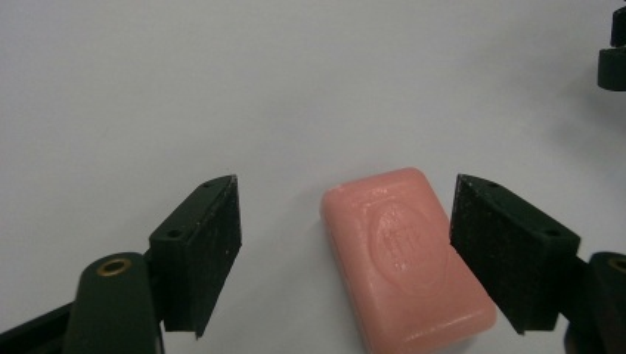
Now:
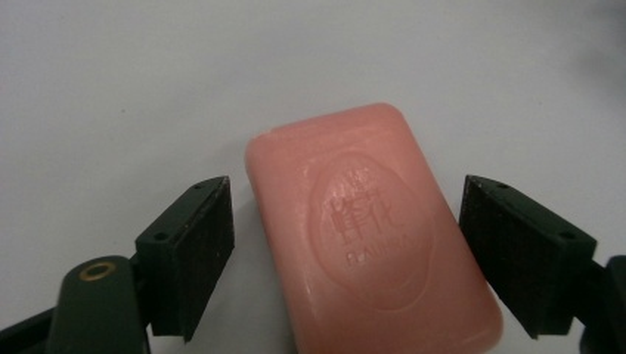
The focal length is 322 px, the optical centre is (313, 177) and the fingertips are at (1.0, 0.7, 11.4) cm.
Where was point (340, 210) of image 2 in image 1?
[388, 236]
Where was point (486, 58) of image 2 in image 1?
[482, 130]
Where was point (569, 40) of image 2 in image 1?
[542, 115]
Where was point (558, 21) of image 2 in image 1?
[535, 101]
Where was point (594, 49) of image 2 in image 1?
[564, 122]
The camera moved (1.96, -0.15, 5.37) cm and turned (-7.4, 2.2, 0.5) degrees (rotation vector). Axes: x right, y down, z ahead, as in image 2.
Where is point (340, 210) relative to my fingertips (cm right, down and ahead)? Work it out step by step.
Match in image 1: (388, 236)
Lens distortion: small
With the camera's turn undone = (388, 236) rotated by (7.4, -2.2, -0.5) degrees = (374, 193)
Parallax in x = 374 - 340 = 34 px
Pixels from centre = 374 - 313 = 61 px
Depth = (focal length * move right - pixels from centre * move ahead) / parallax = (322 * 1.96 - 61 * 5.37) / 34 = (631.12 - 327.57) / 34 = 303.55 / 34 = 8.9 cm
Right of the camera = (x - centre x) * depth / focal length = (340 - 313) * 8.9 / 322 = 0.7 cm
Down from the camera = (y - centre y) * depth / focal length = (210 - 177) * 8.9 / 322 = 0.9 cm
Offset = (right, down, depth) - fingertips = (0.7, 0.9, 8.9) - (1.0, 0.7, 11.4) = (-0.3, 0.2, -2.5) cm
Between the fingers? yes
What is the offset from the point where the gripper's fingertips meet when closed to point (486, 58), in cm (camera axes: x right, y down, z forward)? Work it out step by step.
Match in image 1: (482, 130)
Lens distortion: small
With the camera's turn undone = (482, 130) rotated by (7.4, -2.2, -0.5) degrees = (470, 86)
Parallax in y = 86 - 58 = 28 px
Pixels from centre = 86 - 177 = -91 px
Depth = (focal length * move down - pixels from centre * move ahead) / parallax = (322 * (-0.15) - (-91) * 5.37) / 28 = (-48.3 - (-488.67)) / 28 = 440.37 / 28 = 15.7 cm
Right of the camera = (x - centre x) * depth / focal length = (486 - 313) * 15.7 / 322 = 8.4 cm
Down from the camera = (y - centre y) * depth / focal length = (58 - 177) * 15.7 / 322 = -5.8 cm
Offset = (right, down, depth) - fingertips = (8.4, -5.8, 15.7) - (1.0, 0.7, 11.4) = (7.4, -6.5, 4.3) cm
Between the fingers? no
